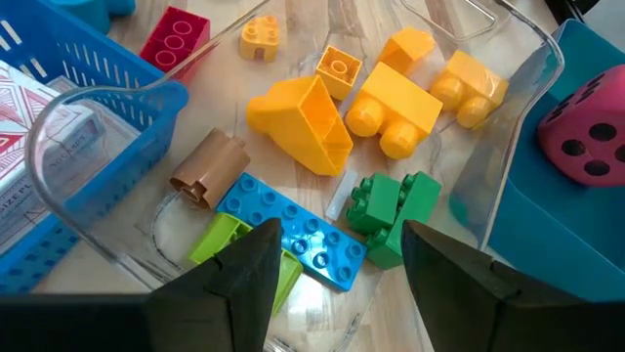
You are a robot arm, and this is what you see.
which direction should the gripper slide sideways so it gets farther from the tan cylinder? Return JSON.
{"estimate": "right"}

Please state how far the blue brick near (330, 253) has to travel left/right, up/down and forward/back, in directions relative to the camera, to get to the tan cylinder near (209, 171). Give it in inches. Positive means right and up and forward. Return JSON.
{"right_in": -2.8, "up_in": 2.0, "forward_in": -0.8}

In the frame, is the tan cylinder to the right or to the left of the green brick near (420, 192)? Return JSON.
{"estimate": "left"}

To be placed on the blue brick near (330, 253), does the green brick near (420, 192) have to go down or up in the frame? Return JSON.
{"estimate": "down"}

